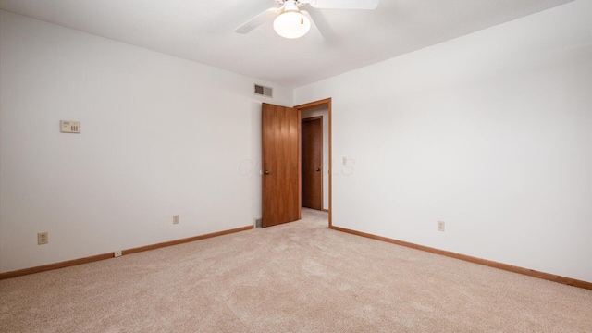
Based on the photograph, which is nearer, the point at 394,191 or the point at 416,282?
the point at 416,282

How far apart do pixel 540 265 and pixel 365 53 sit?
2.88 metres

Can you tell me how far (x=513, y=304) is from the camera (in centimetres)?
185

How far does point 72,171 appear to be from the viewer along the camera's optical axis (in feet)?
8.41

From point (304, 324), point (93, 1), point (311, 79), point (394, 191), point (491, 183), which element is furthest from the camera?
point (311, 79)

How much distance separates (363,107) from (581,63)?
2.10 meters

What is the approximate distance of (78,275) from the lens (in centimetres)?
233

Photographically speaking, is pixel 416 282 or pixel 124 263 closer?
pixel 416 282

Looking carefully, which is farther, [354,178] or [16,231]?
[354,178]

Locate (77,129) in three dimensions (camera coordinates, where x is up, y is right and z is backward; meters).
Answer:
(0.40, -2.31, -2.59)

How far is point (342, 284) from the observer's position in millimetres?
2150

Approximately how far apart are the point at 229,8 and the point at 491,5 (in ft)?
7.62

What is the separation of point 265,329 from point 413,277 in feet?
4.83

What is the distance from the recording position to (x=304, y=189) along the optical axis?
19.7 ft

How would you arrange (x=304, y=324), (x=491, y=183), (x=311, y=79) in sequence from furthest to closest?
(x=311, y=79) > (x=491, y=183) > (x=304, y=324)

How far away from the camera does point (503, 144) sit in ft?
8.12

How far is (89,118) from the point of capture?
2658 millimetres

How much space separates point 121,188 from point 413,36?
3.75 meters

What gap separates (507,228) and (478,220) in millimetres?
237

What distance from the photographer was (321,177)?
5.59 meters

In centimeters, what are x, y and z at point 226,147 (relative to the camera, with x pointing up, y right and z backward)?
(29, -108, -378)

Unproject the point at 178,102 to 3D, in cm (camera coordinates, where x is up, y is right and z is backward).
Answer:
(86, -157, -329)

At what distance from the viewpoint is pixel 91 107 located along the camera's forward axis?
8.75 feet
